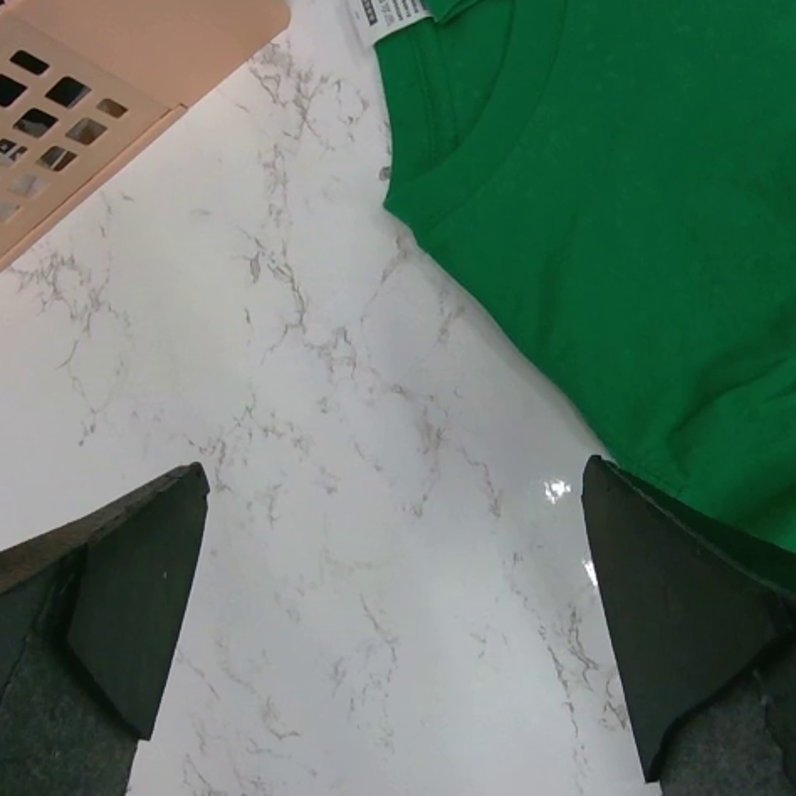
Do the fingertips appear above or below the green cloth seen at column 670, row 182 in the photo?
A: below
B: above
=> A
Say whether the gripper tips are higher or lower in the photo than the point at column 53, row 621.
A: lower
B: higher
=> B
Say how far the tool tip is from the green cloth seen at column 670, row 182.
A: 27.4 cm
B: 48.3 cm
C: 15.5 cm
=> C
